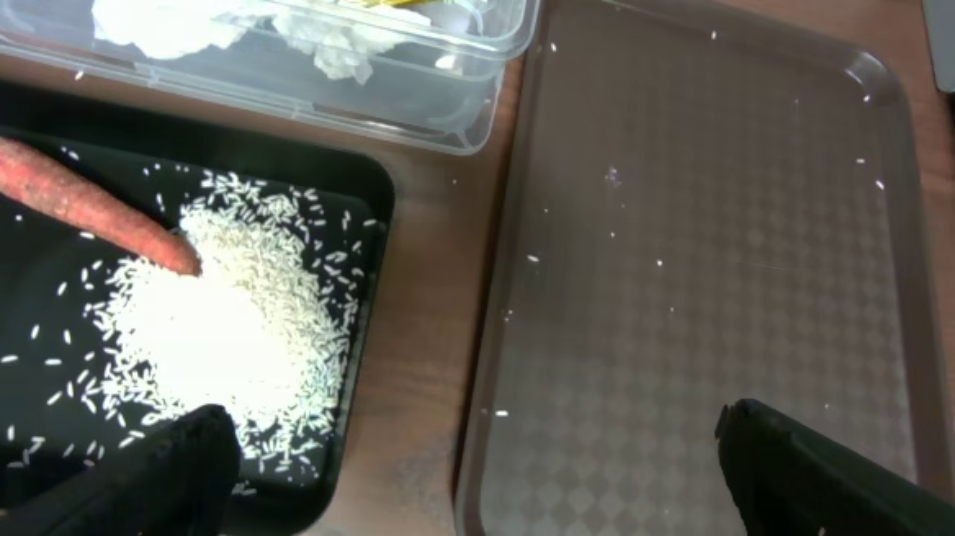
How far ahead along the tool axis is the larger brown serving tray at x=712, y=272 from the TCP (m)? roughly 0.232 m
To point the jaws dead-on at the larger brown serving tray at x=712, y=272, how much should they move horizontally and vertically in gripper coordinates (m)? 0.155 m right, then 0.097 m down
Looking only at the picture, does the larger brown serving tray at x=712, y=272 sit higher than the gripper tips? yes
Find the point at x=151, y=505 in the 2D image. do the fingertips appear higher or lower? higher
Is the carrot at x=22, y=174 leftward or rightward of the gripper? left
